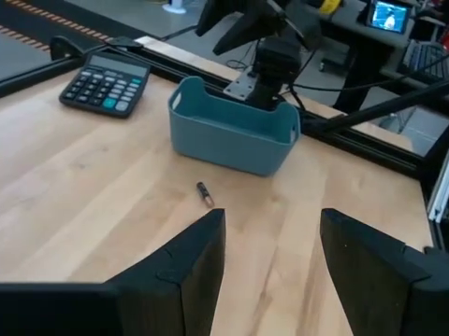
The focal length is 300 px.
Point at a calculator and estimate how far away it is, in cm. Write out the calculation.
Position in the image: (104, 90)
Opposite edges: (77, 75), (141, 94)
Span in the image = √((141 - 77)² + (94 - 75)²) = 67 px
Real span ≈ 11.9 cm
Distance from the camera = focal length · real span / span in the image = 300 · 11.9 / 67 = 53.3 cm
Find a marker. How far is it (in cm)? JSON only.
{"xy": [203, 191], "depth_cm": 43.0}
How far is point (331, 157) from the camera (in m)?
0.593
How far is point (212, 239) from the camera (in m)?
0.083
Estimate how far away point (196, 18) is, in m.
4.004
